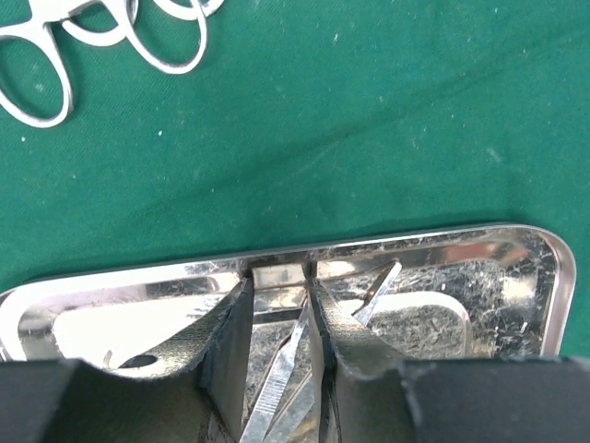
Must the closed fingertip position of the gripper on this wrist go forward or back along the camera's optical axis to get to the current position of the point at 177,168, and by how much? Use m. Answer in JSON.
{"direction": "back", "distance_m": 0.022}

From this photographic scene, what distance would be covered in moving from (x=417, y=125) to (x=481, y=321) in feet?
0.324

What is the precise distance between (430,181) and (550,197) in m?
0.051

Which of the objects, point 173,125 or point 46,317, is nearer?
point 173,125

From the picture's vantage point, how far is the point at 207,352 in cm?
7.8

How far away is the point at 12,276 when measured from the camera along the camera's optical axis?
0.451 ft

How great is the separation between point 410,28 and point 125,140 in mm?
101

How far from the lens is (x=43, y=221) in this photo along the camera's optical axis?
0.425ft

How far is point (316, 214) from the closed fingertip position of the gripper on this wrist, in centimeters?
3.3

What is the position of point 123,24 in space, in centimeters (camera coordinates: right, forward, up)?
(-5.3, 10.6, 5.9)

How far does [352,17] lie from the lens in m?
0.111

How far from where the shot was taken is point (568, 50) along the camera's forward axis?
0.395 ft

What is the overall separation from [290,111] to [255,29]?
0.088 feet

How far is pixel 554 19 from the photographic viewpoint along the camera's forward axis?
0.116m

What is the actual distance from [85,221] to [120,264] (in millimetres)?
20

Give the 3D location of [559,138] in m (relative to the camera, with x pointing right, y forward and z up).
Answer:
(0.096, 0.133, 0.032)

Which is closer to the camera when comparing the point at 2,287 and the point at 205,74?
the point at 205,74

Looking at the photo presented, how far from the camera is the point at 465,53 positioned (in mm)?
118

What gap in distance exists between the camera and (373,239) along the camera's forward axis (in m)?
0.142

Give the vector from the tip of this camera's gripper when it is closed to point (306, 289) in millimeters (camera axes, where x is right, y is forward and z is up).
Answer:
(10, 3, -3)

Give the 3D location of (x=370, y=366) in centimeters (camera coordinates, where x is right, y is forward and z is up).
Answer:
(1.3, 6.5, -2.6)

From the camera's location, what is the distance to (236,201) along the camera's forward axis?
13.3 centimetres

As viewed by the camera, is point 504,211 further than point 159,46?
Yes

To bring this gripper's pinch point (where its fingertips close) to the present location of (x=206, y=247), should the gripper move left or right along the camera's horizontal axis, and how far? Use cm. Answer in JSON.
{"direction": "left", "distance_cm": 2.9}

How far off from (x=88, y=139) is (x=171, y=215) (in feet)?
0.121
